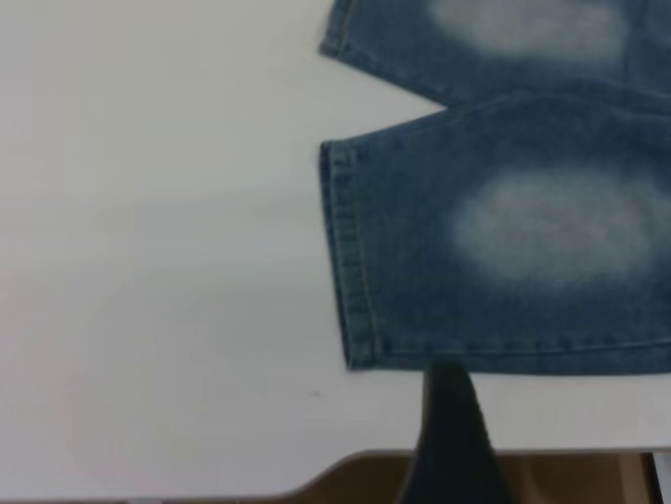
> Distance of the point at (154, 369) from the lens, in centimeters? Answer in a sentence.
The camera sees the point at (154, 369) at a depth of 42.4 cm.
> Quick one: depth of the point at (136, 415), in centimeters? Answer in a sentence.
From the lens, the point at (136, 415) is about 41.0 cm away.
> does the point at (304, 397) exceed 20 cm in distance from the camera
Yes
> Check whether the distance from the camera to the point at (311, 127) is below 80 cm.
Yes
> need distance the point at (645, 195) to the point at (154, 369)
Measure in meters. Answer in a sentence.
distance from the point at (645, 195) to the point at (154, 369) is roughly 0.369 m
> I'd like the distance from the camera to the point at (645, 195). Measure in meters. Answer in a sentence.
The camera is separated from the point at (645, 195) by 0.476 m.
